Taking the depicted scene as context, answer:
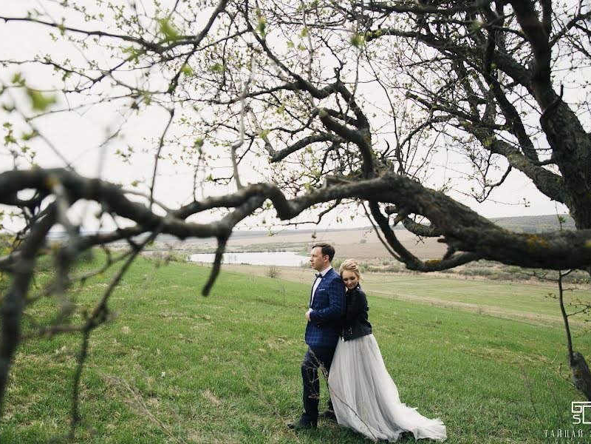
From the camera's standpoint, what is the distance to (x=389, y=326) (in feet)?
47.6

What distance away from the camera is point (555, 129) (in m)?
3.93

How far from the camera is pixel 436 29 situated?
5799 millimetres

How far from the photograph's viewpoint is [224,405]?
6055mm

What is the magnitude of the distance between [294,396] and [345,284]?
2.47 m

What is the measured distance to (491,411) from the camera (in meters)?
6.86

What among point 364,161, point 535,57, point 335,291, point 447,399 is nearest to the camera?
point 364,161

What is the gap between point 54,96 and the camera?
1.30 m

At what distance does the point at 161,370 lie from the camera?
7211mm

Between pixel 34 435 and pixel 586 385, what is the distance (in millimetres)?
6039

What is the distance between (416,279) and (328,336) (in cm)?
5079

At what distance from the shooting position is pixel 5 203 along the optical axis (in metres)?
1.14

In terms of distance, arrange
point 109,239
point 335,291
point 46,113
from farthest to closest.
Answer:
point 335,291, point 46,113, point 109,239

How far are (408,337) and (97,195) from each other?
13.2 meters

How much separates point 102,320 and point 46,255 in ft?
0.88

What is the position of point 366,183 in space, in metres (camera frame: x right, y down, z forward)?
(0.38, -0.20, 2.09)

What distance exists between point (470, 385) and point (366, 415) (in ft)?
12.9

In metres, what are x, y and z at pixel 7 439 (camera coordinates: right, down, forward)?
(-3.33, 2.50, 4.45)

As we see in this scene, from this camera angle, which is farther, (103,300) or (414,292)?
(414,292)

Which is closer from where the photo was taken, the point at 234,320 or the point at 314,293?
the point at 314,293

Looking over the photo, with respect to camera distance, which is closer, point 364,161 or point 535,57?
point 364,161

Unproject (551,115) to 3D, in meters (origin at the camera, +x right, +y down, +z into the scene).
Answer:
(2.46, -1.02, 3.80)

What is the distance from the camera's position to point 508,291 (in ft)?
140
